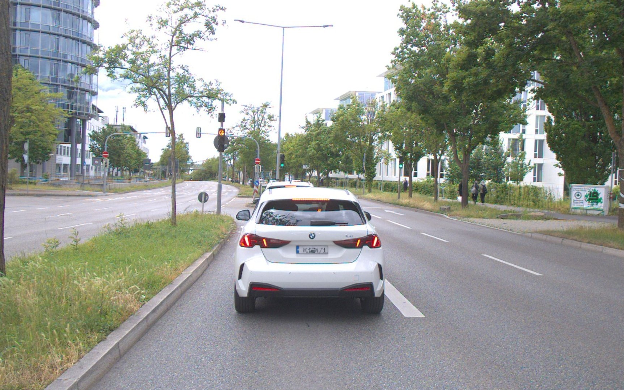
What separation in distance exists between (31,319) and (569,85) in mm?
16964

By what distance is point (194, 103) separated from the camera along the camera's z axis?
16.3 m

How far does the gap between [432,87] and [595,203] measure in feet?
34.2

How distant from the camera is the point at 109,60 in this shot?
1530cm

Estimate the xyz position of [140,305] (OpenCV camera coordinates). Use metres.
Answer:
(-1.88, 1.16, 6.45)

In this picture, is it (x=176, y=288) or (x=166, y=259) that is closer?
(x=176, y=288)

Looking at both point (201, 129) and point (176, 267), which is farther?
point (201, 129)

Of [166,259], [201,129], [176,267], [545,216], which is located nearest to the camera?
[176,267]

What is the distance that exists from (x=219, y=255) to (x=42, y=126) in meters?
43.1

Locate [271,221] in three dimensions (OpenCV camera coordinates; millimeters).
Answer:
(-433, 274, 6335)

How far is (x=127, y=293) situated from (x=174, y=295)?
0.76 metres

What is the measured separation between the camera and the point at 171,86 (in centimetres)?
1543

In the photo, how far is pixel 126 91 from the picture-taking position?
1424 centimetres

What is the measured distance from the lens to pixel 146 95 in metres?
15.1

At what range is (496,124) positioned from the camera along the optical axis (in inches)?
1268

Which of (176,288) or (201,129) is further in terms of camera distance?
(201,129)

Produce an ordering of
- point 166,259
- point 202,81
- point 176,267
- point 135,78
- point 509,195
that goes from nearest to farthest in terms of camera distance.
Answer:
point 176,267
point 166,259
point 135,78
point 202,81
point 509,195

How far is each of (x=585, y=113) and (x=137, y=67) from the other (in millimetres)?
26758

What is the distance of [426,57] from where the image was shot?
30807mm

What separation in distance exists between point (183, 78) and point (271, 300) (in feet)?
31.8

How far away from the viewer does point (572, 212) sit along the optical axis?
1203 inches

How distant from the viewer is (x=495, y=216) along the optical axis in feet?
90.6

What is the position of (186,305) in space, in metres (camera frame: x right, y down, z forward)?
(-1.58, 1.34, 7.44)
